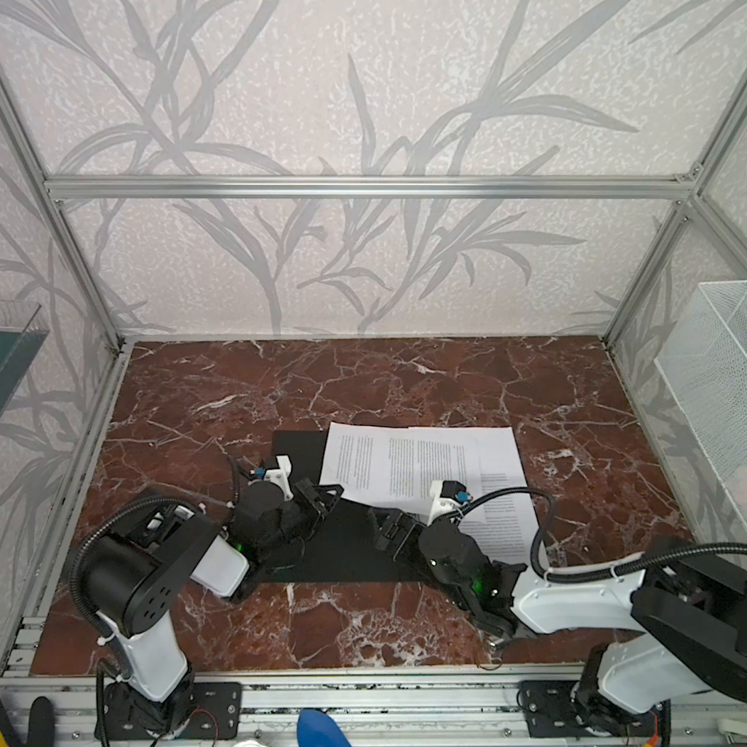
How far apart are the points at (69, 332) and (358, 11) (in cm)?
80.8
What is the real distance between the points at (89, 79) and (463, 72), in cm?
60.1
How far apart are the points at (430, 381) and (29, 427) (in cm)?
80.4
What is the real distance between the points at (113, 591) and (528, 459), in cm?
80.5
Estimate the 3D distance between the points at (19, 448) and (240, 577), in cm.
51.8
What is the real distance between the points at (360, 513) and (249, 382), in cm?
44.4
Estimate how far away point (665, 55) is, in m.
0.825
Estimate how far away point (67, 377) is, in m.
1.087
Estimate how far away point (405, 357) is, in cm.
120.6
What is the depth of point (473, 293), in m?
1.191
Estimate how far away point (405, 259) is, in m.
1.125
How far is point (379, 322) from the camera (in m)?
1.249
